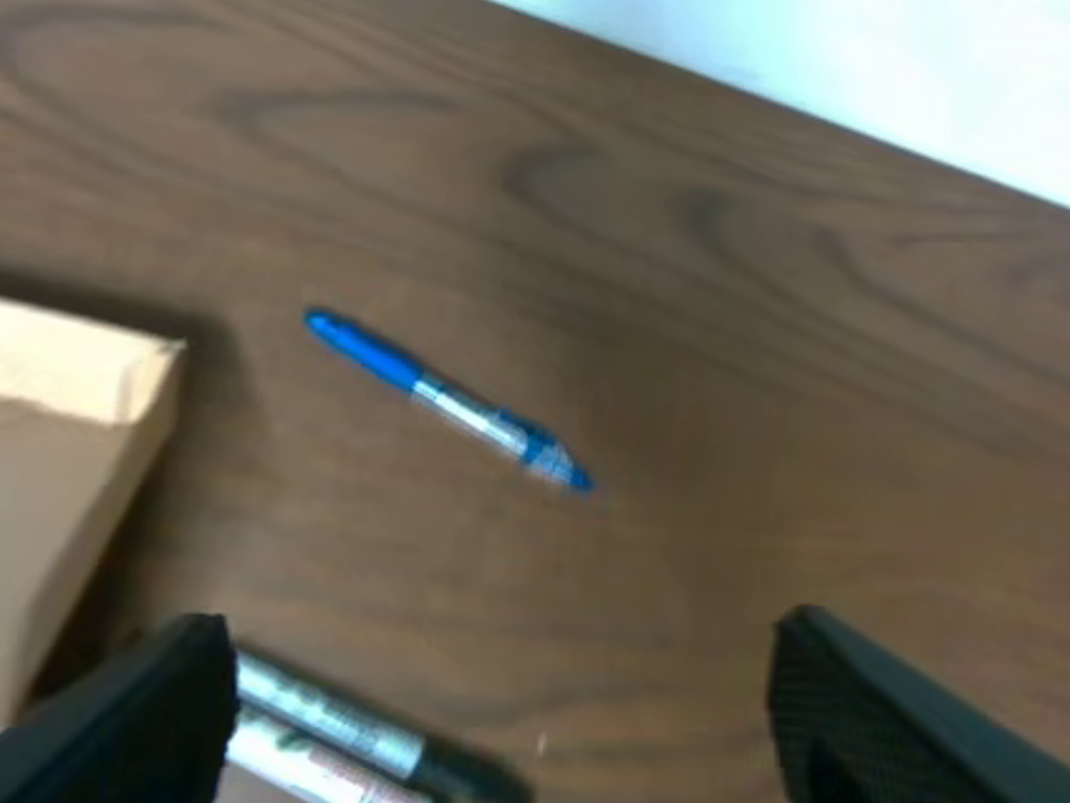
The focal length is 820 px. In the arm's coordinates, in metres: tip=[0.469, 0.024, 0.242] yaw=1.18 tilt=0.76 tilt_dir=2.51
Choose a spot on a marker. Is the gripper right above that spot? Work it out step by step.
Marker: at (420, 761)
Going straight down, the gripper lands at: (358, 640)
Offset right in the image ≈ 0.025 m
Offset up in the image ≈ -0.044 m
Image right, in the arm's axes = (cos(yaw), sin(yaw)) = (cos(1.18), sin(1.18)) = (0.381, 0.925)
Image up, in the arm's axes = (-sin(yaw), cos(yaw)) = (-0.925, 0.381)
Move = offset right · image right + offset up · image up = 0.025 · (0.381, 0.925) + (-0.044) · (-0.925, 0.381) = (0.050, 0.006) m
Target = tip + move = (0.469, 0.024) + (0.050, 0.006) = (0.519, 0.030) m
Length of the move = √(0.050² + 0.006²) = 0.050 m
Lined up (within 0.02 m)? 0.050 ≥ 0.02, so no
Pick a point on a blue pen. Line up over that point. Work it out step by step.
Blue pen: at (528, 440)
Going straight down, the gripper lands at: (358, 640)
Offset right in the image ≈ 0.069 m
Offset up in the image ≈ 0.084 m
Image right, in the arm's axes = (cos(yaw), sin(yaw)) = (cos(1.18), sin(1.18)) = (0.381, 0.925)
Image up, in the arm's axes = (-sin(yaw), cos(yaw)) = (-0.925, 0.381)
Move = offset right · image right + offset up · image up = 0.069 · (0.381, 0.925) + 0.084 · (-0.925, 0.381) = (-0.051, 0.096) m
Target = tip + move = (0.469, 0.024) + (-0.051, 0.096) = (0.418, 0.120) m
Length of the move = √((-0.051)² + 0.096²) = 0.109 m
Lined up to begin with (within 0.02 m)? 0.109 ≥ 0.02, so no
